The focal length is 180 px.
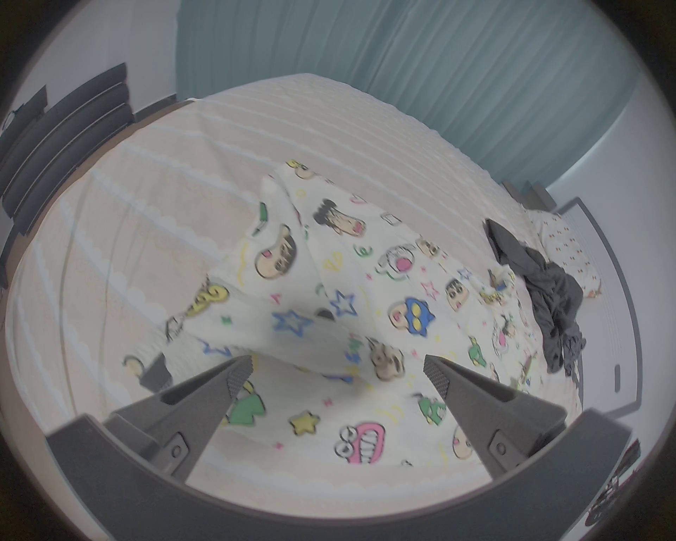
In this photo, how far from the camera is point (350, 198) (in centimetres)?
22.8

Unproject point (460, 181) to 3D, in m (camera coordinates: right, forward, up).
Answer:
(0.395, 0.481, 0.284)

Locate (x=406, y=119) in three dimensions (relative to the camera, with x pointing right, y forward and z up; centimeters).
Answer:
(32.6, 67.1, 71.0)

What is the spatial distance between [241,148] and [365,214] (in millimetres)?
217

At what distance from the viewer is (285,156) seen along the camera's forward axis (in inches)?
9.71

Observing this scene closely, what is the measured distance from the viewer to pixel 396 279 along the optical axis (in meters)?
0.197

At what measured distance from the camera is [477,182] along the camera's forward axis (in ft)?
1.905

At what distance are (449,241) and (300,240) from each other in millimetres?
267

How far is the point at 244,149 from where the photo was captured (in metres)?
0.228

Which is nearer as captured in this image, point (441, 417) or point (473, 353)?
point (441, 417)

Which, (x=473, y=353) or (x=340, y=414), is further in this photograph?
(x=473, y=353)

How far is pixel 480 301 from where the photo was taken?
0.229m

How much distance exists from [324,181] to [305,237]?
0.323ft

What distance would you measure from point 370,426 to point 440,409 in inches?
3.46

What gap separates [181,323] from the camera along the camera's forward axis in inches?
4.43

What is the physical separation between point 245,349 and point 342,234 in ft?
0.482

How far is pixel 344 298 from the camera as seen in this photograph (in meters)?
0.165

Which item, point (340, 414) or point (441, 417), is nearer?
point (340, 414)

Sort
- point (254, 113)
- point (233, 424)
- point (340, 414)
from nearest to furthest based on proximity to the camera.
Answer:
point (233, 424)
point (340, 414)
point (254, 113)

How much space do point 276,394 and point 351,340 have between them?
0.235 feet

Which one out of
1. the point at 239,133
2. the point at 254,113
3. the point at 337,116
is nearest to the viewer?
the point at 239,133

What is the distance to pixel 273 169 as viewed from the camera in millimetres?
226

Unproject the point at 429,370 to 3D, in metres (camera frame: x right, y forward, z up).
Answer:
(0.052, 0.089, -0.056)
